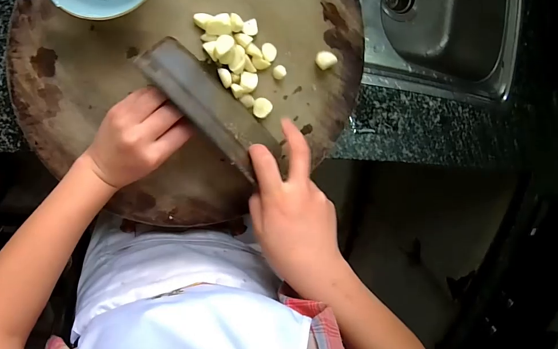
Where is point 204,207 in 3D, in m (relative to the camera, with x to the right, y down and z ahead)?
(-0.089, 0.040, 0.415)

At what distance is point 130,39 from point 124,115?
0.09m

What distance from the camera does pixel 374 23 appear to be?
436 millimetres

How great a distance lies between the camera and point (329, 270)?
0.31 meters

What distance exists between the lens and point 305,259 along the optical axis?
0.30 m

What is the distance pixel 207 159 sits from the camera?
0.40 metres

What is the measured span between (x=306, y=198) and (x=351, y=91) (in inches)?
6.48

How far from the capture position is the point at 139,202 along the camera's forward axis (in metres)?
0.39

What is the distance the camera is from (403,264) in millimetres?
1170

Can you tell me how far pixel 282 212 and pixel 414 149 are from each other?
30.5 cm

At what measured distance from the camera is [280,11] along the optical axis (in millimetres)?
349

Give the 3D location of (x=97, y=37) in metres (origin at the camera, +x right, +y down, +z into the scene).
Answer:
(-0.178, -0.143, 0.304)

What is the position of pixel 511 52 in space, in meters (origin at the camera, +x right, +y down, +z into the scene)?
(0.440, -0.222, 0.520)

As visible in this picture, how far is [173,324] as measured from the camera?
0.670 feet

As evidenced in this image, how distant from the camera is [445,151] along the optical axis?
543 mm
